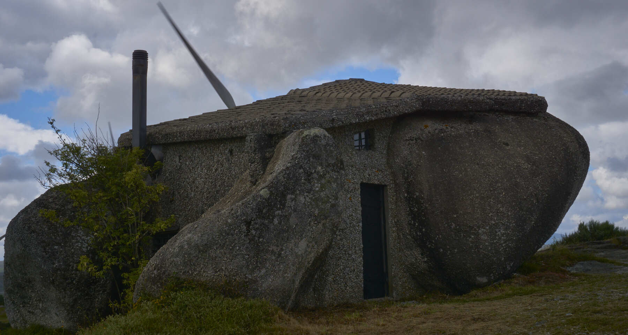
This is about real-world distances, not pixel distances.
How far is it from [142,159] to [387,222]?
5.26m

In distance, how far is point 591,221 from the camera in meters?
17.2

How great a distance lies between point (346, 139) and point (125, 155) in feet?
14.4

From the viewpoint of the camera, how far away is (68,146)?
9.51 meters

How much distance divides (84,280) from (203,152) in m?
3.11

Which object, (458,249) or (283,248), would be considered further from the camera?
(458,249)

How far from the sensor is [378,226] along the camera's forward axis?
30.5 feet

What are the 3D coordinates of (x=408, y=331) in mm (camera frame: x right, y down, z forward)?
(1053, 1836, 5738)

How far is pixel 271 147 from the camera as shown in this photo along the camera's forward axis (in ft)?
26.2

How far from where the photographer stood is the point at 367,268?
9117mm

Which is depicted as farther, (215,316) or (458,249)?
(458,249)

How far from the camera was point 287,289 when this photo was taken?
641cm

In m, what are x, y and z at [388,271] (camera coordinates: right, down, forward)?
(1.35, 1.88, 9.26)

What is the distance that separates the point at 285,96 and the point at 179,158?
12.0ft

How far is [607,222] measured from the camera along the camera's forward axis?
16984 millimetres

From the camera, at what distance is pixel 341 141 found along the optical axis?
344 inches

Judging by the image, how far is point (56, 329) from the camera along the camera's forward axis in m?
9.09

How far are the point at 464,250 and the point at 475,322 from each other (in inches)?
125

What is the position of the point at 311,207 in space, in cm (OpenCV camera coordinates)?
(-3, 52, 666)

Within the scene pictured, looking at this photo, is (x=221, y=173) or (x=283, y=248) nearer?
(x=283, y=248)

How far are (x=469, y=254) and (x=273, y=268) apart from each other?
415 cm
